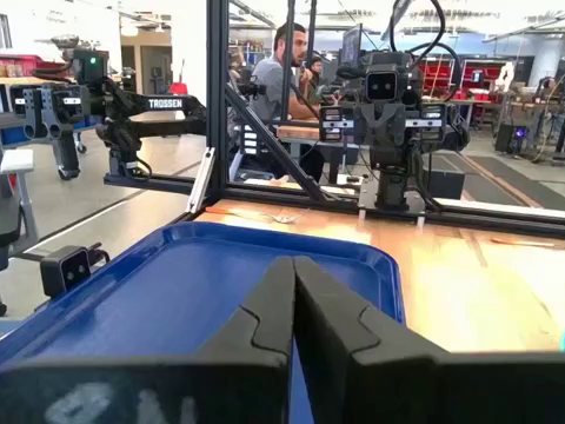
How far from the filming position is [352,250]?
22.01 inches

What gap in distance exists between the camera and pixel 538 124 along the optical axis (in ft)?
16.82

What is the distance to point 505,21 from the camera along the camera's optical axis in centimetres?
489.6

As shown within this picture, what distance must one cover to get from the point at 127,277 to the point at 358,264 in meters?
0.31

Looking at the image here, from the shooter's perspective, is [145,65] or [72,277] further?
[145,65]

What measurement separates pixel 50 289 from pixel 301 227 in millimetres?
399

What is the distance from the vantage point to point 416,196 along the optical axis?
0.80 m

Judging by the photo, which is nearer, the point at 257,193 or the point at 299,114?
the point at 257,193

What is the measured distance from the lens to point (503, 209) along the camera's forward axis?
80.9 cm

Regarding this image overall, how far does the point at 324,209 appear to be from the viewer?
780mm

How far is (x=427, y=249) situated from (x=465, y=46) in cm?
544.7

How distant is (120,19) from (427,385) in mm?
5445

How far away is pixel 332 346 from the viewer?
0.07m

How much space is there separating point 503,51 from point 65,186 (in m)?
5.48

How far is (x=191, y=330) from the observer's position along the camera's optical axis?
379 millimetres

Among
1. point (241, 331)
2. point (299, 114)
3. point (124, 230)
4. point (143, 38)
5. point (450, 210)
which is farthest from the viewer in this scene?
point (143, 38)

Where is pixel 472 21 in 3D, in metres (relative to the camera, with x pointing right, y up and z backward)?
(2.377, 2.384, -4.914)

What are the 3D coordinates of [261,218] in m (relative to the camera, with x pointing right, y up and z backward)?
(-0.039, -0.012, -0.710)

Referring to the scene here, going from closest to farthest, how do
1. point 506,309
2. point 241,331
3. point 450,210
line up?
point 241,331, point 506,309, point 450,210

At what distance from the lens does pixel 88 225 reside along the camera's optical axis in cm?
269.7

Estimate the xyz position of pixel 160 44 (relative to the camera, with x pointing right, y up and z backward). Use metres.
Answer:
(-1.509, 2.072, -4.647)

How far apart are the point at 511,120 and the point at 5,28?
635.2 cm

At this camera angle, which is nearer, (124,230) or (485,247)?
(485,247)
